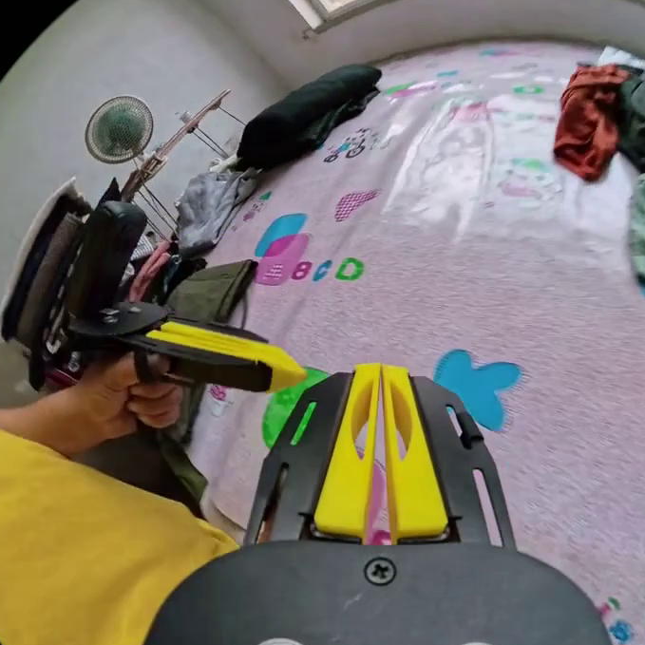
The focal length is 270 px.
| the surface at column 564, row 180 depth | 23.8 centimeters |
| farther target (the surface at column 380, row 152, the surface at column 475, row 257) | the surface at column 380, row 152 |
| the surface at column 436, row 330 camera distance | 25.0 centimeters |
| nearer the camera, the surface at column 550, row 176 or the surface at column 554, row 411 | the surface at column 554, row 411 |
